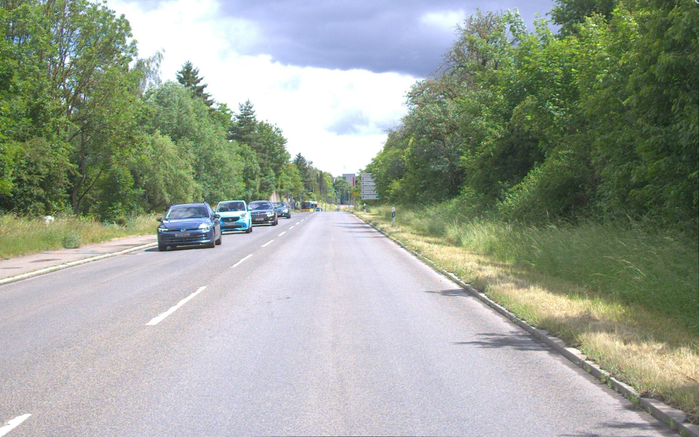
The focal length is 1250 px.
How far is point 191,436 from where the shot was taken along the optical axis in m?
8.01

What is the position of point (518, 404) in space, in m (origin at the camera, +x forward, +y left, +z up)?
(9.29, -1.28, -1.41)

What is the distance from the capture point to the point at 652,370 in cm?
980

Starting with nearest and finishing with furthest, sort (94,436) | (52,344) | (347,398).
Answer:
(94,436), (347,398), (52,344)

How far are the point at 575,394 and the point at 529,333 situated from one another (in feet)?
14.6

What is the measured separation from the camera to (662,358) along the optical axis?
416 inches

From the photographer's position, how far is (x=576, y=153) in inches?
1464

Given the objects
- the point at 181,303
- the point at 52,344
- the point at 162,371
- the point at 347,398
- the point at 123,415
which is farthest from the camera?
the point at 181,303

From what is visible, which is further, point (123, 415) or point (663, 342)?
point (663, 342)

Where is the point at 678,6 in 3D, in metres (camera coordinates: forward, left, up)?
(21.83, -5.80, 3.61)

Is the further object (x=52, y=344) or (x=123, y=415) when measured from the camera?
(x=52, y=344)

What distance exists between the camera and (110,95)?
6084 centimetres

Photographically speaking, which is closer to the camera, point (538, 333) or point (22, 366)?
point (22, 366)

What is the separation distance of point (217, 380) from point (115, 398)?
1.25m

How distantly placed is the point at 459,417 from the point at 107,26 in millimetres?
51225

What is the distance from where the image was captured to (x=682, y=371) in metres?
9.61

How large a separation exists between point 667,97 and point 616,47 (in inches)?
295

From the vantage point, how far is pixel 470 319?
15.7 m

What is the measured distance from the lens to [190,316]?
15.7 m

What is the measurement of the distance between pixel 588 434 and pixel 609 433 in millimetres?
264

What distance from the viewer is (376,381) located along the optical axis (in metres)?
10.4

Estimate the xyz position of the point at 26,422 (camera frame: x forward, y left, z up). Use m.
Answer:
(8.52, 2.20, -1.41)

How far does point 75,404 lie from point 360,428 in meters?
2.28
